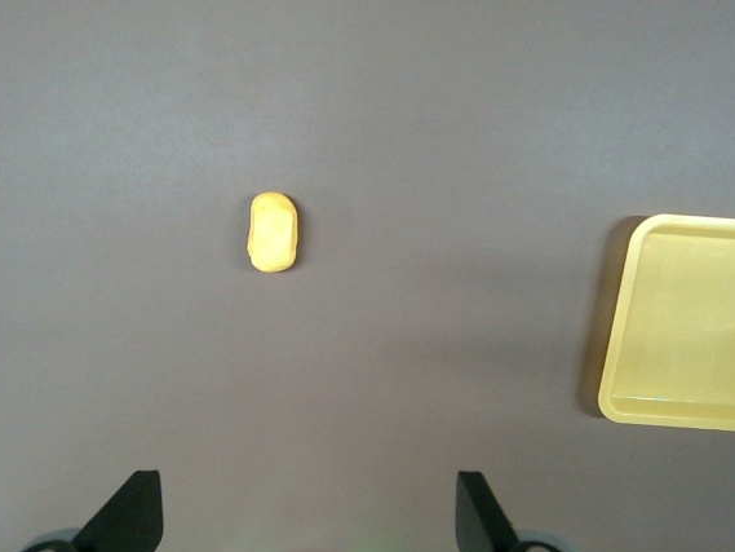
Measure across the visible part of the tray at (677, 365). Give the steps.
Physical size ≈ 26.1 cm
Edges: (673, 426), (688, 216)
Size in pixels = √((688 − 673)² + (426 − 216)²) = 211 px
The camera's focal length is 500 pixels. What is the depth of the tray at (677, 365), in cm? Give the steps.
Depth = focal length × physical size / size in pixels = 500 × 26.1 / 211 = 61.8 cm
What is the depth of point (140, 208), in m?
0.600
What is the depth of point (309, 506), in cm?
68.5
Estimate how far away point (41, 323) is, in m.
0.634
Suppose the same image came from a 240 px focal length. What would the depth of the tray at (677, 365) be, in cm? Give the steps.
Depth = focal length × physical size / size in pixels = 240 × 26.1 / 211 = 29.7 cm
